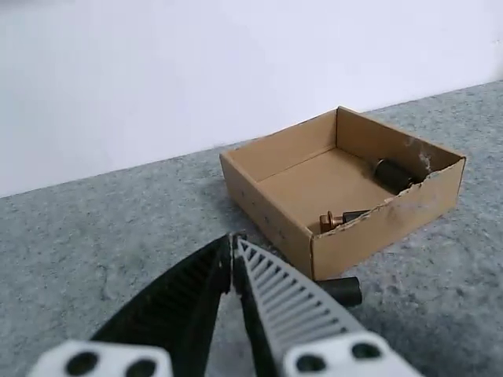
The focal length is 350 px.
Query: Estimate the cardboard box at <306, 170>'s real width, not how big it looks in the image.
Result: 159 mm wide.
